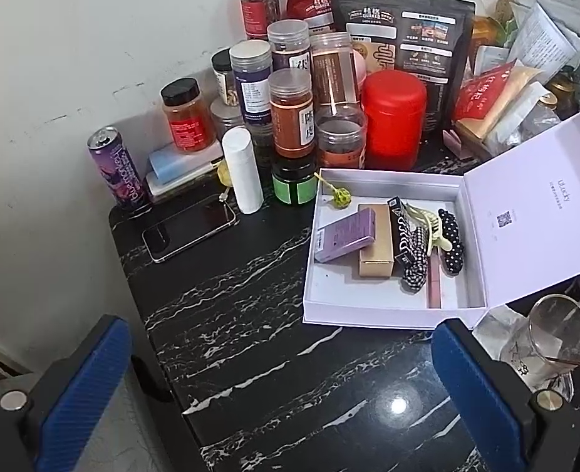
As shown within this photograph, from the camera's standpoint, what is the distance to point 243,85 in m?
0.500

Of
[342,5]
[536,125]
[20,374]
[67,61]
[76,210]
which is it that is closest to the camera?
[67,61]

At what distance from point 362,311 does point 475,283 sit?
162 mm

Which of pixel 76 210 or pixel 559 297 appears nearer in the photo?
pixel 559 297

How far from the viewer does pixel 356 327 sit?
47.2 centimetres

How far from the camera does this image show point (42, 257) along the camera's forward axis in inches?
24.82

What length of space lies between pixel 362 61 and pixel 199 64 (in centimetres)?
26.5

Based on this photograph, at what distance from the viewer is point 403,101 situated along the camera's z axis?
514mm

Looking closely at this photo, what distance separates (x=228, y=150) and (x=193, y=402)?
0.327 m

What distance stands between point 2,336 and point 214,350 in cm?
62.0

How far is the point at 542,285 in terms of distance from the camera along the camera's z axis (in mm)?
358

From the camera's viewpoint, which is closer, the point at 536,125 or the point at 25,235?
the point at 536,125

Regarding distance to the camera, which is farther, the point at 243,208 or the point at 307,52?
the point at 243,208

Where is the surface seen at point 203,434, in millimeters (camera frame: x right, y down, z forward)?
(-99, 234, 401)

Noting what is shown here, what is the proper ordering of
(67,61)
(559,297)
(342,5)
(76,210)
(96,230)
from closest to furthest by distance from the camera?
(559,297) → (67,61) → (342,5) → (76,210) → (96,230)

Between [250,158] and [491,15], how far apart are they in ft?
1.986

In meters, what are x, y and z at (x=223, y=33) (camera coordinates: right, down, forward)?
(-0.104, -0.318, 0.541)

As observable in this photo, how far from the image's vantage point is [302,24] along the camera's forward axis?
47.8 cm

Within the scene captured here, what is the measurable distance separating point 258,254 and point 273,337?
131 millimetres

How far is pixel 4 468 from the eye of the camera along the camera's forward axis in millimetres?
49

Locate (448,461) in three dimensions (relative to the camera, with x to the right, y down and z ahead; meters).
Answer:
(0.179, 0.257, 0.354)

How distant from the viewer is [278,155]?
0.557m

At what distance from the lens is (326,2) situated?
567 millimetres
